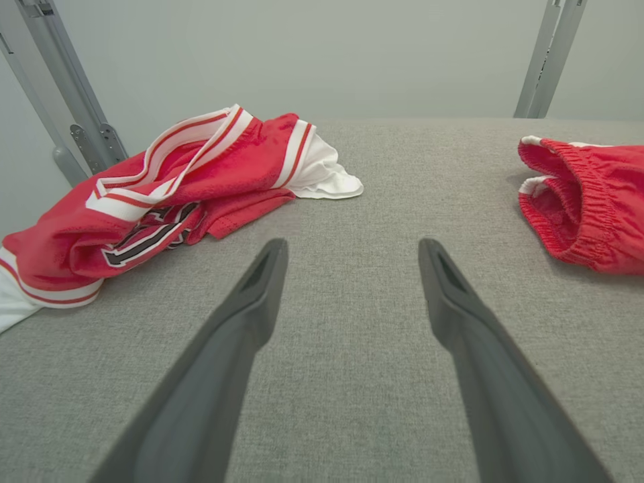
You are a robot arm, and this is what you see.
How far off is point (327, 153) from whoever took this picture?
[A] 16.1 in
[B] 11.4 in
B
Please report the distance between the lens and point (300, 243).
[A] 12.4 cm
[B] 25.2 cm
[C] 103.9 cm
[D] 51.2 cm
B
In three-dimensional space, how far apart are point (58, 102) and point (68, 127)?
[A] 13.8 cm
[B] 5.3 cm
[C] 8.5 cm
B
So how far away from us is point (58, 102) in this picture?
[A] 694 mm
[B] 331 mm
A
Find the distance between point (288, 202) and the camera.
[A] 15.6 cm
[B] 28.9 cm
B
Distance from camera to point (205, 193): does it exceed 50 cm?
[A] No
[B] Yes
A
